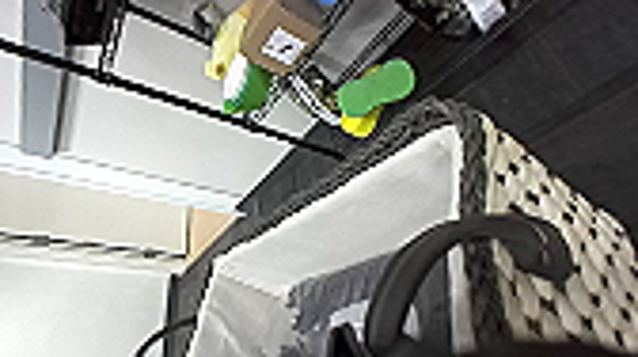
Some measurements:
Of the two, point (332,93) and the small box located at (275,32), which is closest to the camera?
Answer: the small box located at (275,32)
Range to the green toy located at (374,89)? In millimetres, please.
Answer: 985 millimetres
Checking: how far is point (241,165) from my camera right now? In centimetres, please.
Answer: 185.7 centimetres
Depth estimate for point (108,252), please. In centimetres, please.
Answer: 276.1 centimetres
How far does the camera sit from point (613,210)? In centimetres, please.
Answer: 71.9 centimetres
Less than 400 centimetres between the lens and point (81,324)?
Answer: yep
